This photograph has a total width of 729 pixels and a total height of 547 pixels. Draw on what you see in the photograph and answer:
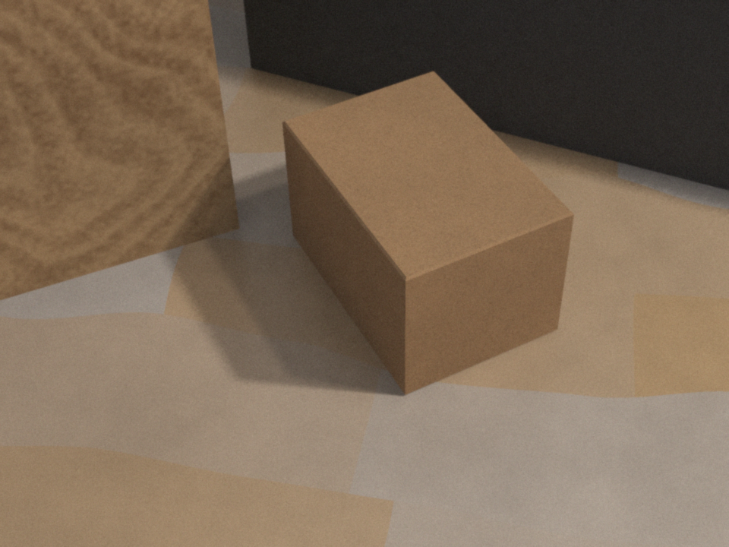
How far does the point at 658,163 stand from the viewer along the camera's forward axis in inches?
18.73

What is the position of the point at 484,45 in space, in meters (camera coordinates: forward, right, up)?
(0.473, 0.050, 0.094)

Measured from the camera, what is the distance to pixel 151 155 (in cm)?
41.9

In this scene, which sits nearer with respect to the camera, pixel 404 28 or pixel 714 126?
pixel 714 126

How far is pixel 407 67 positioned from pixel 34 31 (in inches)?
7.12

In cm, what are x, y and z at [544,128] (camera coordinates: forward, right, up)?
(48.9, 7.7, 6.2)

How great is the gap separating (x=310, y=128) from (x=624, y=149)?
0.474 feet

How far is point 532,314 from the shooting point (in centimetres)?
40.4

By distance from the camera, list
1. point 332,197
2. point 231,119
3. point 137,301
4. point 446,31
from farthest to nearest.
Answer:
point 231,119 > point 446,31 > point 137,301 > point 332,197

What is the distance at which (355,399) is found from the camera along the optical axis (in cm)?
39.8

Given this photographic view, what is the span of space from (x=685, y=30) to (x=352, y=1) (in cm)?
14.0

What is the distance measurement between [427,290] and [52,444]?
0.138 meters

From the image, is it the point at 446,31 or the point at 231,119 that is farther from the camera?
the point at 231,119

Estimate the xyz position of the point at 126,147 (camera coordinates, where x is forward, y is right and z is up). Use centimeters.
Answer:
(41.3, -8.6, 4.5)

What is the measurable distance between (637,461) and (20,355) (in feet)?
0.725

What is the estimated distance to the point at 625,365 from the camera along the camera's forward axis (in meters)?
0.406

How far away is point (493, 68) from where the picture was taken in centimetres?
47.9

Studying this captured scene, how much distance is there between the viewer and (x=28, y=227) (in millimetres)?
419

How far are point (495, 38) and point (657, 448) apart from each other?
0.601ft

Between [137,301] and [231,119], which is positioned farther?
[231,119]

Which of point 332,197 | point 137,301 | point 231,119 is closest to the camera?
point 332,197

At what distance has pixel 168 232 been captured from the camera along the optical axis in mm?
447

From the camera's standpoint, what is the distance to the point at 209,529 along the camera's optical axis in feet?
1.191
